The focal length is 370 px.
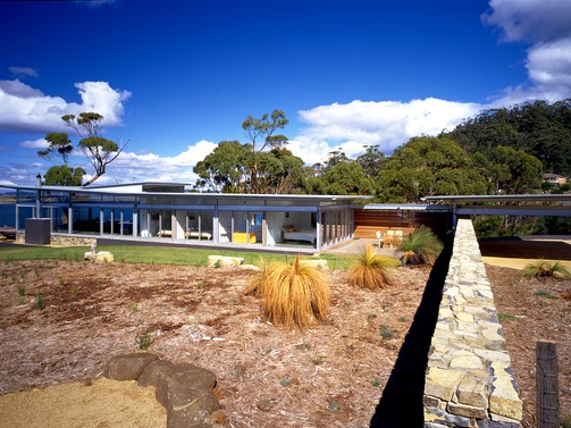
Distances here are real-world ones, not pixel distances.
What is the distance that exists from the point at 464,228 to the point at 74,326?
37.3 feet

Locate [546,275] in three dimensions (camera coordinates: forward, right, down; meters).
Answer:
(8.35, 6.16, 1.45)

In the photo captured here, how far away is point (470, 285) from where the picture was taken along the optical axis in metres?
4.95

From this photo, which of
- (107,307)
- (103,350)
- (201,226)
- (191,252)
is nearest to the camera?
(103,350)

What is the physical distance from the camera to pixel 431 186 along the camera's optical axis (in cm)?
2273

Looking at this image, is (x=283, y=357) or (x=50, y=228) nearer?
(x=283, y=357)

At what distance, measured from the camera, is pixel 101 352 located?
5.21m

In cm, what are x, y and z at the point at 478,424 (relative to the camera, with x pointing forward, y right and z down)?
(208, 112, 122)

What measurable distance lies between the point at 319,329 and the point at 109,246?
601 inches

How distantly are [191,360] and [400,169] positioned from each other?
22457 mm

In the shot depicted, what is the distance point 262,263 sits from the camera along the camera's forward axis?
740 centimetres

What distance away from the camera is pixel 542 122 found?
50.1m

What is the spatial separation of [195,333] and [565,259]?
1245 cm

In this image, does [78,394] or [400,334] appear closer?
[78,394]

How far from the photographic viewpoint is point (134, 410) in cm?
402

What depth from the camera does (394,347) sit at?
4890mm

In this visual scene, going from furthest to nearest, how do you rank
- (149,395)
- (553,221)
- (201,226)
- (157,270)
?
(553,221) > (201,226) > (157,270) > (149,395)

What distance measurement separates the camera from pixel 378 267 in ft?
26.0

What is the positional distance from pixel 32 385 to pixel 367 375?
3.99 m

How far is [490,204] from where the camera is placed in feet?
74.2

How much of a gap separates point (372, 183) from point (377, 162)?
13.7 m

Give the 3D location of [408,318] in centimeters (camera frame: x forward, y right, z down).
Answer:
(593, 202, 171)

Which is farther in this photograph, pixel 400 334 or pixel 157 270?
pixel 157 270
